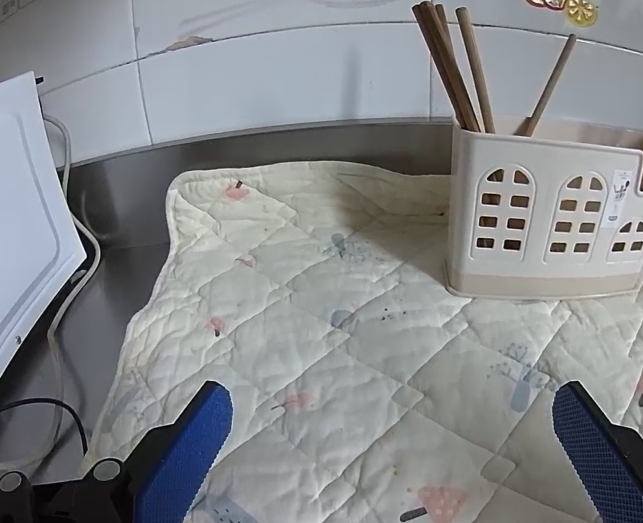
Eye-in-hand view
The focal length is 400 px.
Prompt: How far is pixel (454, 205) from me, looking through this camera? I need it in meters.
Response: 0.300

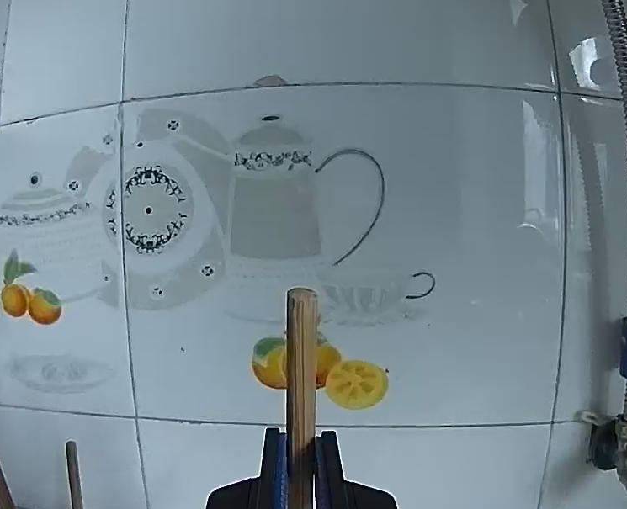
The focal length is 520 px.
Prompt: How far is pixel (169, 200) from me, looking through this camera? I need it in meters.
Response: 0.375

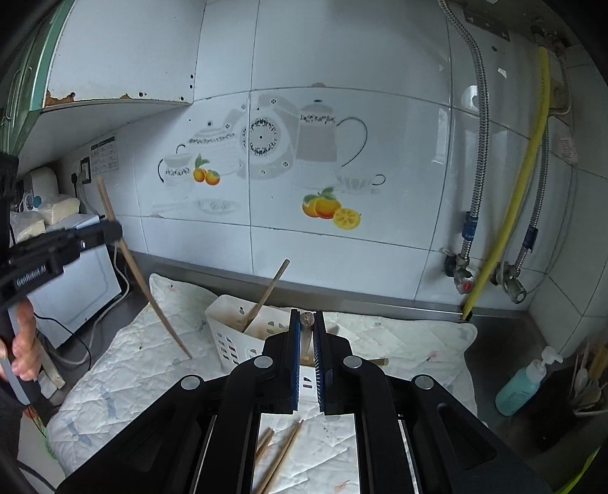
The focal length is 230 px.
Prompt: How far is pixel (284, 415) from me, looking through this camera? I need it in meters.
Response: 0.315

